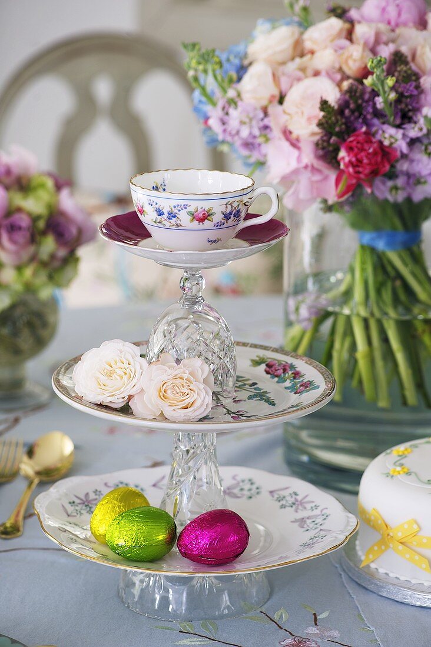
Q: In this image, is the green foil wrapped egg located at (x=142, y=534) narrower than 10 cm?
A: yes
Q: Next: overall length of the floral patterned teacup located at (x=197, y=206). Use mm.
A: 104 mm
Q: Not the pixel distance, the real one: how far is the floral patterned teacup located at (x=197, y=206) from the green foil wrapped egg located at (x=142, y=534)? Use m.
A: 0.248 m
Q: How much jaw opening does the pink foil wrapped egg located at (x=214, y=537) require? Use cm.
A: 5.4 cm
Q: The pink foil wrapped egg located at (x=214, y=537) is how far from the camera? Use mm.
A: 908 mm
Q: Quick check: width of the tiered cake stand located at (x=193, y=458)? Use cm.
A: 24.8 cm
